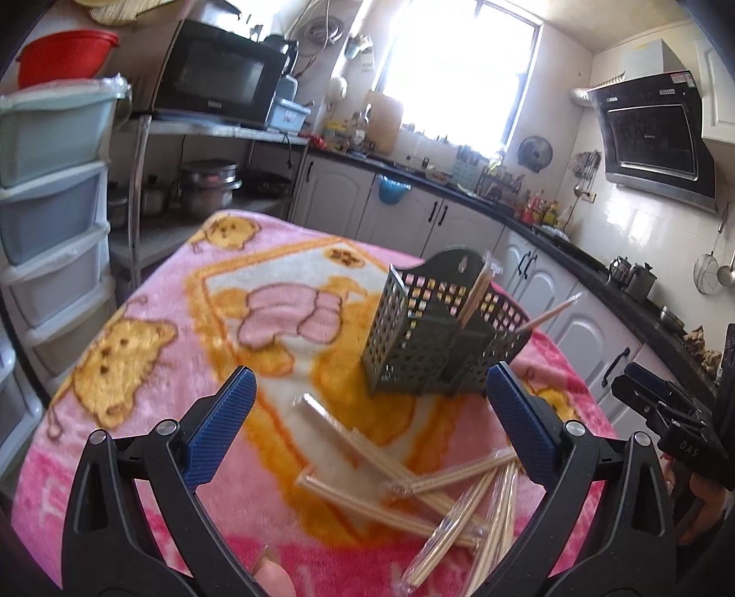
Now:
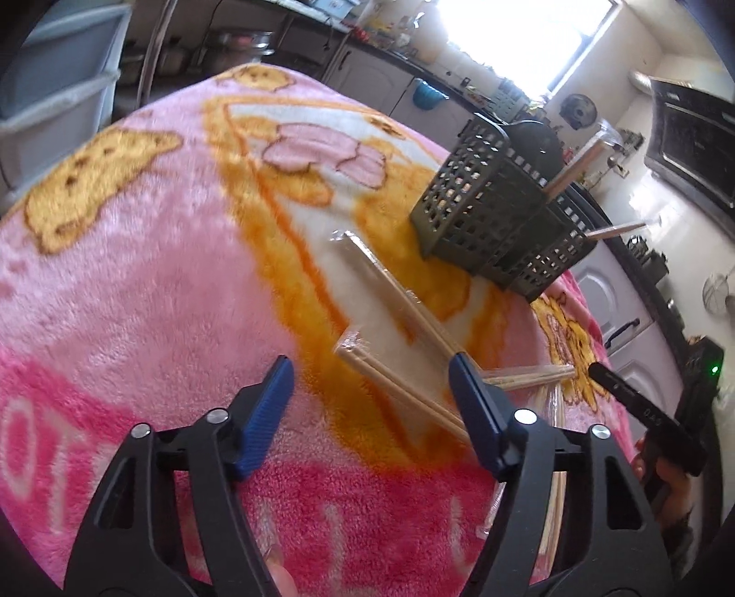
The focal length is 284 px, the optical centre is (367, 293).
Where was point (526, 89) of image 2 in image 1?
[482, 150]
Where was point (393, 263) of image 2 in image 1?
[342, 410]
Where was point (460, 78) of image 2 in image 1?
[420, 160]
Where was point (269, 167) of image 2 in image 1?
[244, 347]
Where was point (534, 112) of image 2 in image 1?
[495, 171]
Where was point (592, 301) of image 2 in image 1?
[579, 348]
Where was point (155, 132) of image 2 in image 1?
[154, 322]
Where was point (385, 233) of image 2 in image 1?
[337, 384]
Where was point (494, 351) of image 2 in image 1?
[435, 456]
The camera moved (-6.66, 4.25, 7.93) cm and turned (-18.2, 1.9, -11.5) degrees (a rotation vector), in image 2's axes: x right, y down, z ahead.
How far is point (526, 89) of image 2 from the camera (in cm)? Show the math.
In image 1: (482, 150)
Lens distortion: too large to triangulate
Estimated depth ≈ 141.8 cm
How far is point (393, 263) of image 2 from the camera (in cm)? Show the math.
In image 1: (342, 410)
Lens distortion: too large to triangulate
Estimated depth ≈ 20.7 cm
